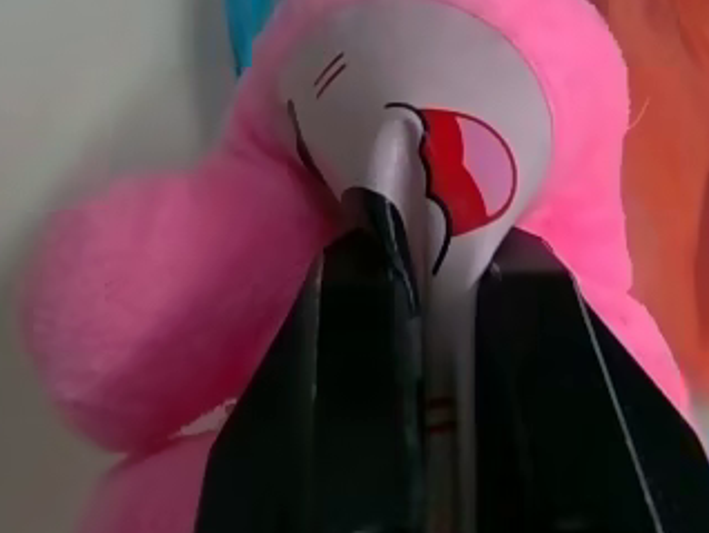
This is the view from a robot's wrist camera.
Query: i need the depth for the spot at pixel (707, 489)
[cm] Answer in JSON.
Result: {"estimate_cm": 6.3}
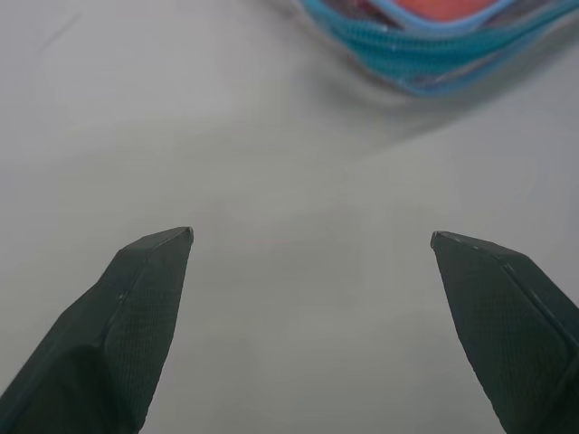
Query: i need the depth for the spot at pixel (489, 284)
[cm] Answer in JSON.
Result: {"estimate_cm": 7.4}
